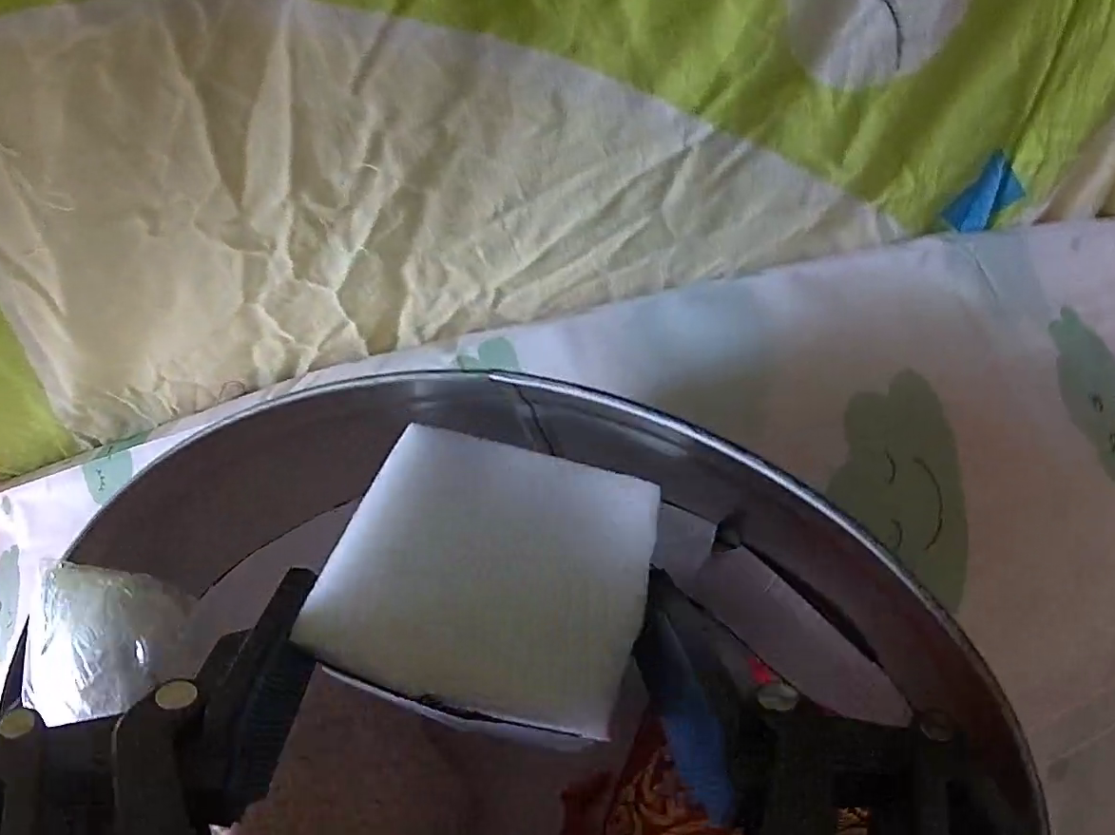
Input: What's the actual width across the white foam sponge block? Reply in plain English.
Output: Side to side, the width of the white foam sponge block is about 5.7 cm.
Input: From where this photo was taken, how far away is the white foam sponge block? Reply in plain English.
Output: Seen from the camera, the white foam sponge block lies at a depth of 10.1 cm.
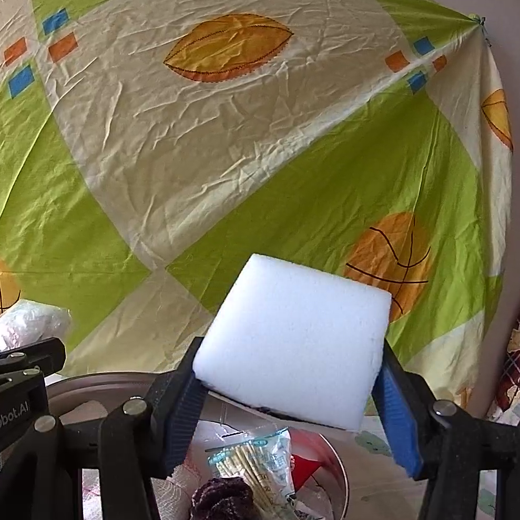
Input: From where this photo was taken, how far away is the white foam sponge block? Reply in plain English.
Output: Seen from the camera, the white foam sponge block lies at a depth of 10.2 cm.
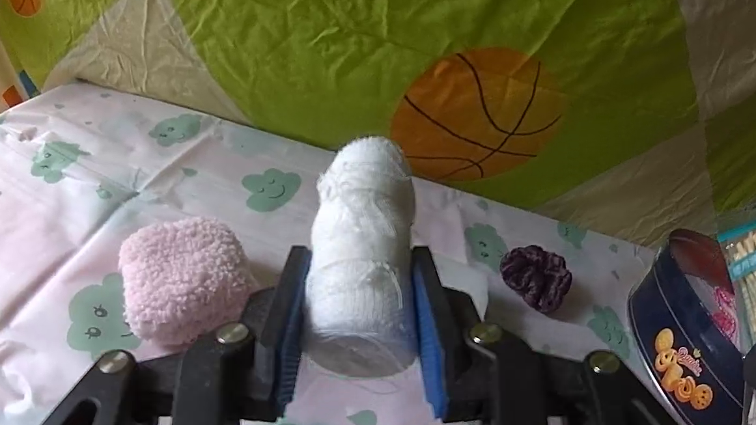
Input: From where this photo was taken, how far away is the purple scrunchie? Reply in plain English.
Output: Seen from the camera, the purple scrunchie lies at a depth of 26.6 cm.
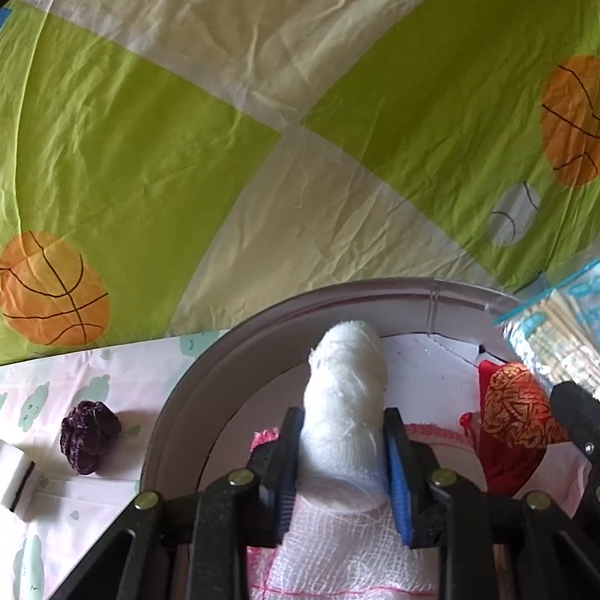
Input: From where this photo was taken, how far away is the gauze roll? Reply in plain English.
Output: Seen from the camera, the gauze roll lies at a depth of 8.8 cm.
